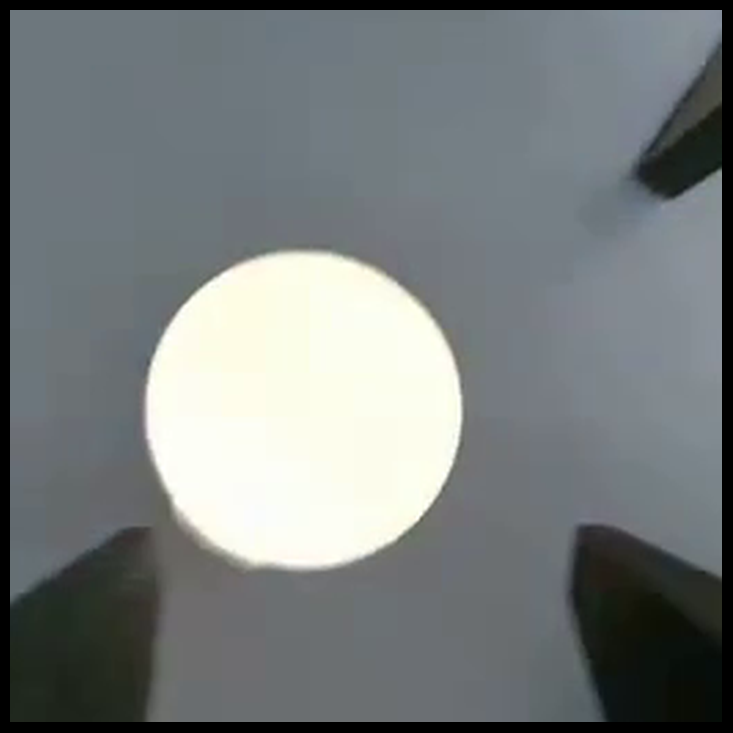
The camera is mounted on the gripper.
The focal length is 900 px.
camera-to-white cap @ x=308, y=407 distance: 12.8 cm
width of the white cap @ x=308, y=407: 4.5 cm
